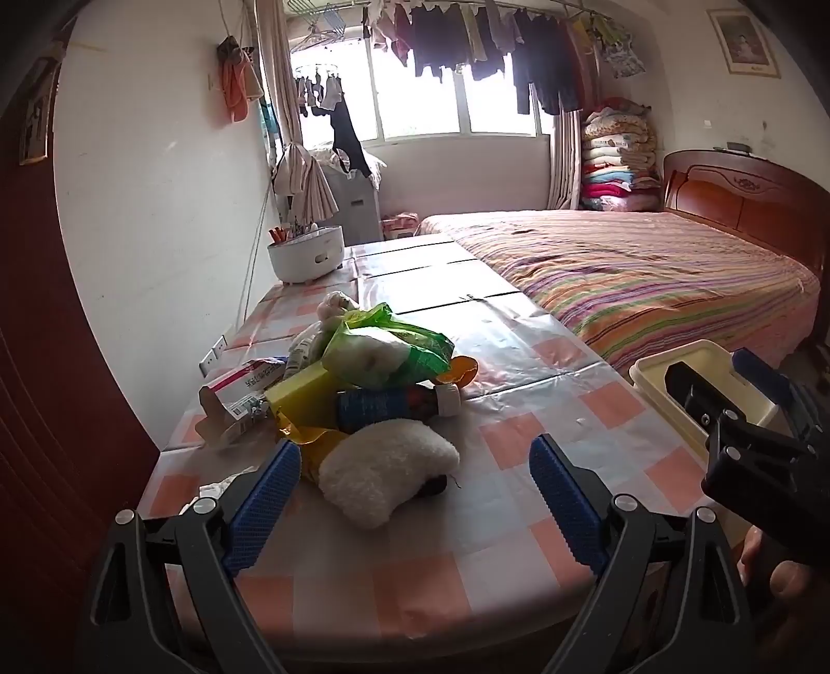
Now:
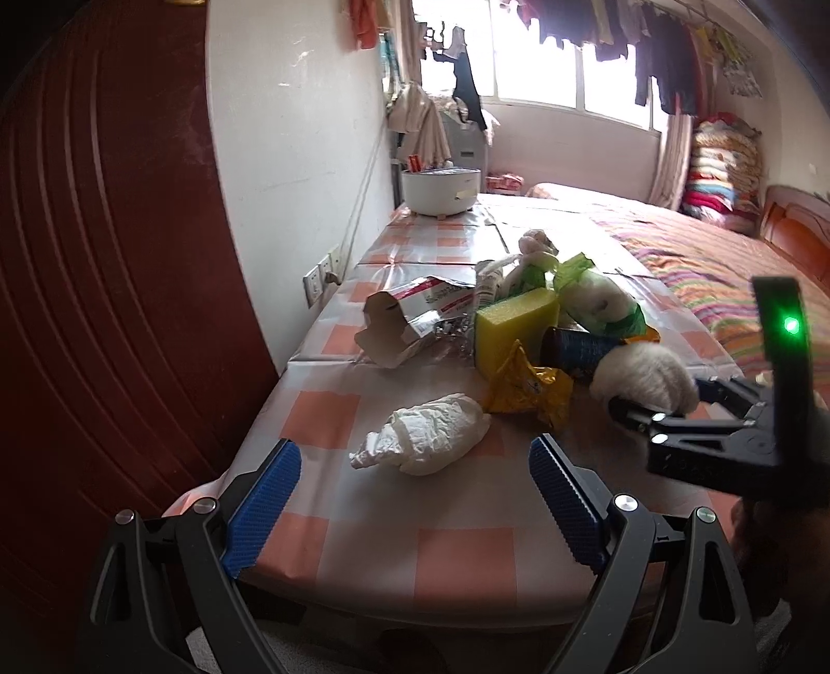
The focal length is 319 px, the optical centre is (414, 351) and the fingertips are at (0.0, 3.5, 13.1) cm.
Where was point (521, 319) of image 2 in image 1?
[297, 393]
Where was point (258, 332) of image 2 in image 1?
[142, 431]
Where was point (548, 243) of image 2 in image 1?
[344, 304]
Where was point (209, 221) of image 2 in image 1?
[72, 347]
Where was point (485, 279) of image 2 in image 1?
[292, 354]
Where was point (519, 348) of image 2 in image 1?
[289, 422]
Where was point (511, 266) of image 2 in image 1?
[315, 335]
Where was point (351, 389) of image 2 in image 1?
[195, 470]
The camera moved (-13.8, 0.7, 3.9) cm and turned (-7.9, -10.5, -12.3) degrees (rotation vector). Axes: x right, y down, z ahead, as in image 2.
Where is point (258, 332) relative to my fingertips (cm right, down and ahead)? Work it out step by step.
Match in image 1: (142, 431)
Lens distortion: too large to triangulate
Estimated depth ≈ 32.5 cm
Right of the camera ≈ -17.5 cm
Down from the camera ≈ -2.2 cm
From the fingertips = (right, down, depth) - fingertips = (-17.5, -2.2, 32.5) - (0.0, 3.5, 13.1) = (-17.5, -5.7, 19.4) cm
Between the fingers? no
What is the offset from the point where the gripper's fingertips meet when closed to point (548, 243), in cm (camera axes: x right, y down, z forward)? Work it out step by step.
Match in image 1: (344, 304)
Lens distortion: too large to triangulate
Estimated depth ≈ 30.4 cm
Right of the camera ≈ 14.2 cm
Down from the camera ≈ -11.5 cm
From the fingertips = (right, down, depth) - fingertips = (14.2, -11.5, 30.4) - (0.0, 3.5, 13.1) = (14.2, -15.0, 17.3) cm
Between the fingers? no
